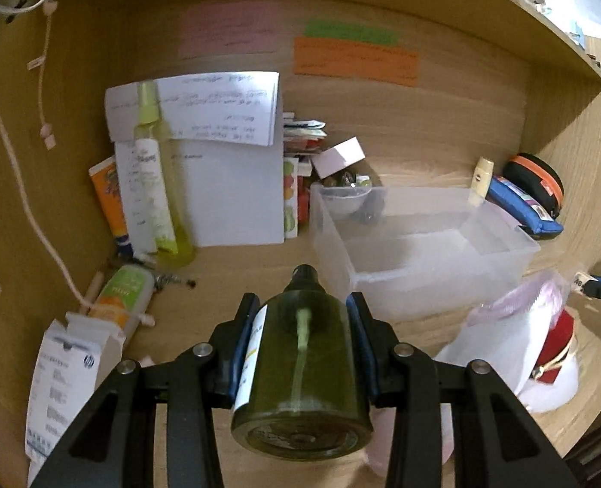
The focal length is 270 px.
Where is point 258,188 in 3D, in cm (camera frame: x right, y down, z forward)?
(-5.0, -6.5, 30.4)

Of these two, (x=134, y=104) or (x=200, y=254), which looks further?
(x=200, y=254)

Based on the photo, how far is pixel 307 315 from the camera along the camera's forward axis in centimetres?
9.0

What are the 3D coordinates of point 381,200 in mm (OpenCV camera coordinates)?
(106, -57, 332)

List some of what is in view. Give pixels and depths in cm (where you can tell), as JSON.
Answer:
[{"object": "tall yellow-green bottle", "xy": [158, 188], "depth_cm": 24.3}, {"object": "white HP box", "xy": [64, 381]}, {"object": "dark green spray bottle", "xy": [300, 368], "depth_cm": 7.1}, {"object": "pink bag", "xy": [515, 342]}, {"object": "clear plastic bin", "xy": [425, 248]}]

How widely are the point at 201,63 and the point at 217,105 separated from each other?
0.179 m

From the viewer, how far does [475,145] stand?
426 mm

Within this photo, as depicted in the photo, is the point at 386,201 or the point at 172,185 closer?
the point at 172,185

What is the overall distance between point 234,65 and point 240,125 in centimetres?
18.5

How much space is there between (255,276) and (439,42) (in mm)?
479

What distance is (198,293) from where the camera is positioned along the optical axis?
268 millimetres

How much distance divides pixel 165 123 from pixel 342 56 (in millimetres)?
279

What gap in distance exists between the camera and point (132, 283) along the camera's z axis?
0.233m

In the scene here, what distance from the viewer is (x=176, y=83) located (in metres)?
0.201

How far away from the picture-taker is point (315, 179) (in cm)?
36.2

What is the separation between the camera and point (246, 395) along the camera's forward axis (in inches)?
2.61

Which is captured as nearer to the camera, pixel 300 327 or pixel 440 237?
pixel 300 327

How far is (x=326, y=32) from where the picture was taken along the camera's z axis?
30.0 centimetres
